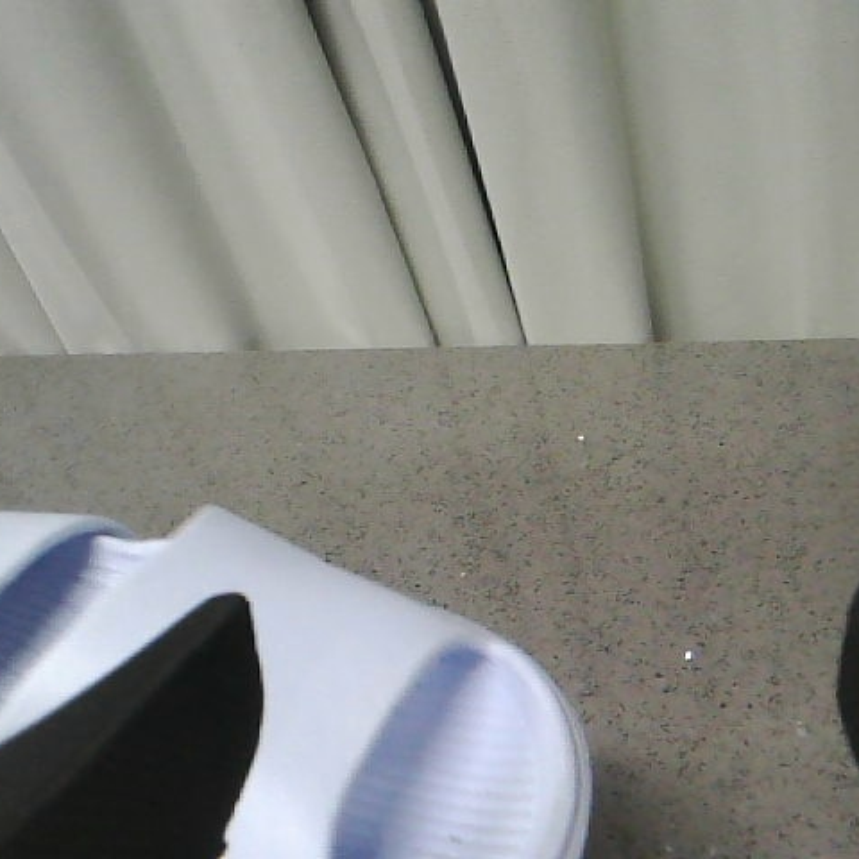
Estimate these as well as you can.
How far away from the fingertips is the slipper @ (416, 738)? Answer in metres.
roughly 0.124 m
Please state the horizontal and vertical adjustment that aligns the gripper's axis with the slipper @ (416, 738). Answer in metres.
0.034 m to the left; 0.086 m down
